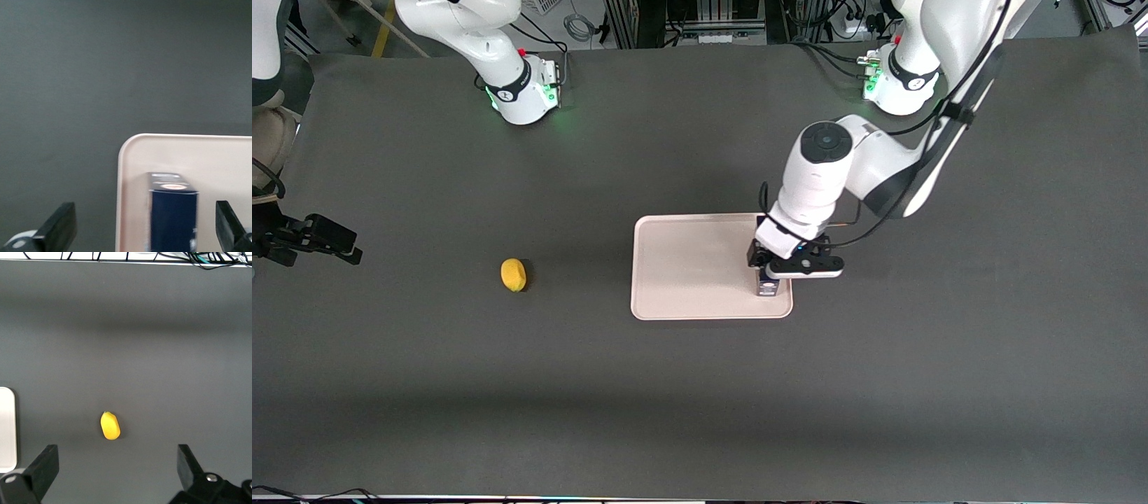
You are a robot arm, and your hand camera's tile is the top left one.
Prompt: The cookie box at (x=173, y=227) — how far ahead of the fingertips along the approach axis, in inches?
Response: ~0.7 inches

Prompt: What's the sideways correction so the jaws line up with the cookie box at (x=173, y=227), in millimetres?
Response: Right by 22 millimetres

